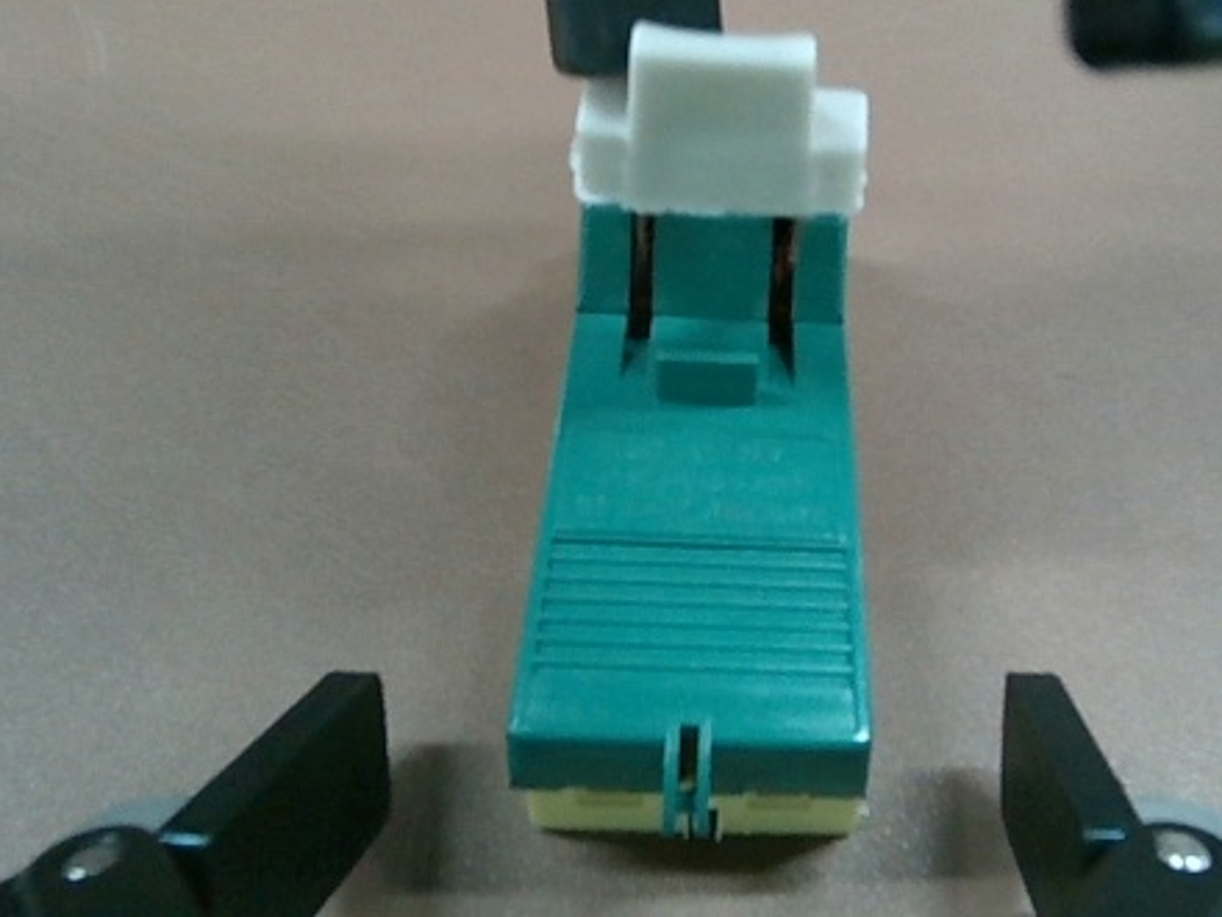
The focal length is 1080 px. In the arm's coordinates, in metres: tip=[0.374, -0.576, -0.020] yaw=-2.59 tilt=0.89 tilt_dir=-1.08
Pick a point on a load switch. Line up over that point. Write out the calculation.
Load switch: at (701, 596)
Spot straight below the gripper: (693, 735)
Gap right in the picture ≈ 0.001 m
Gap up in the picture ≈ 0.001 m
Picture right, in the arm's axes = (cos(yaw), sin(yaw)) = (cos(-2.59), sin(-2.59)) = (-0.852, -0.524)
Picture up, in the arm's axes = (-sin(yaw), cos(yaw)) = (0.524, -0.852)
Move = gap right * picture right + gap up * picture up = 0.001 * (-0.852, -0.524) + 0.001 * (0.524, -0.852) = (0.000, -0.001) m
Target = tip + move = (0.374, -0.576) + (0.000, -0.001) = (0.374, -0.577) m
Distance to move = sqrt(0.000^2 + (-0.001)^2) = 0.001 m
Lined up before the move (within 0.02 m)? 0.001 < 0.02, so yes
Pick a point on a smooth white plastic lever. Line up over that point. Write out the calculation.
Smooth white plastic lever: at (717, 120)
Spot straight below the gripper: (693, 735)
Gap right in the picture ≈ 0.002 m
Gap up in the picture ≈ 0.058 m
Picture right, in the arm's axes = (cos(yaw), sin(yaw)) = (cos(-2.59), sin(-2.59)) = (-0.852, -0.524)
Picture up, in the arm's axes = (-sin(yaw), cos(yaw)) = (0.524, -0.852)
Move = gap right * picture right + gap up * picture up = 0.002 * (-0.852, -0.524) + 0.058 * (0.524, -0.852) = (0.029, -0.050) m
Target = tip + move = (0.374, -0.576) + (0.029, -0.050) = (0.403, -0.626) m
Distance to move = sqrt(0.029^2 + (-0.050)^2) = 0.058 m
Lined up before the move (within 0.02 m)? 0.058 >= 0.02, so no
